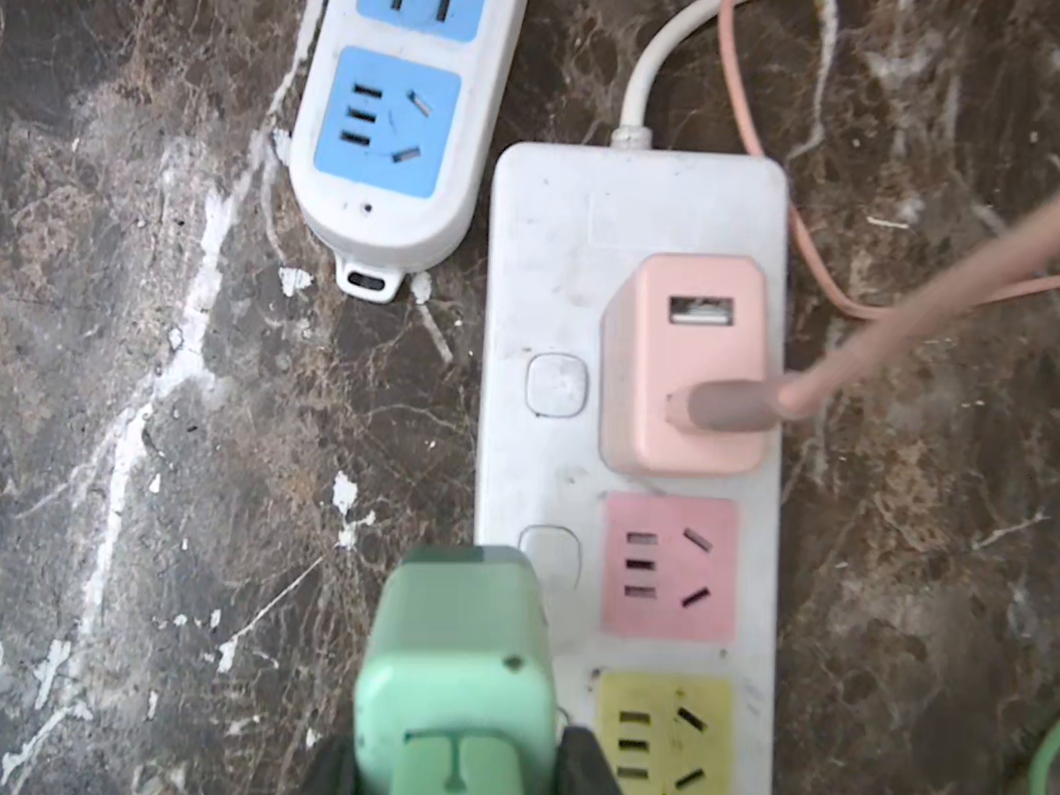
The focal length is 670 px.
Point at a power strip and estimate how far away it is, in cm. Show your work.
Location: (421, 23)
Edge pixels: (326, 9), (510, 56)
Size in pixels = sqrt((510 - 326)^2 + (56 - 9)^2) = 190 px
Actual size: about 5.2 cm
Distance from the camera = focal length * actual size / size in pixels = 670 * 5.2 / 190 = 18.3 cm
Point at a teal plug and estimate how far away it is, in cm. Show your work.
Location: (454, 699)
Edge pixels: (359, 767), (553, 767)
Size in pixels = 553 - 359 = 194 px
Actual size: about 2.3 cm
Distance from the camera = focal length * actual size / size in pixels = 670 * 2.3 / 194 = 7.9 cm
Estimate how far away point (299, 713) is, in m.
0.198
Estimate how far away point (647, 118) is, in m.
0.209
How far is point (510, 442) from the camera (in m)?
0.174
